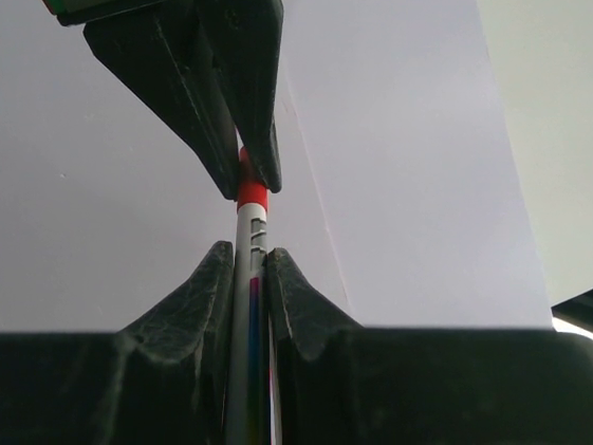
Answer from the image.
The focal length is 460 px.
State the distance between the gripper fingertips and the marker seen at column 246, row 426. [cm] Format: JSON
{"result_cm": 6.5}

